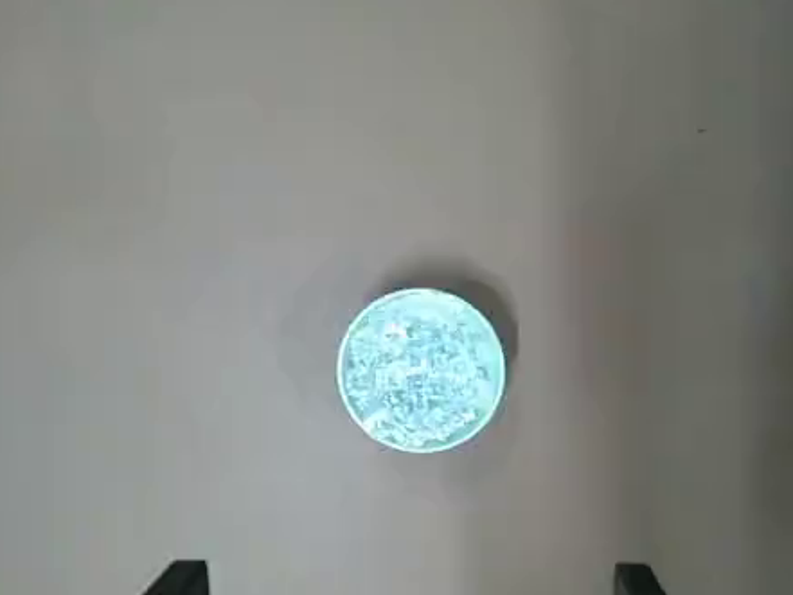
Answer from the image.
[INFO] the dish width: 13.8 cm
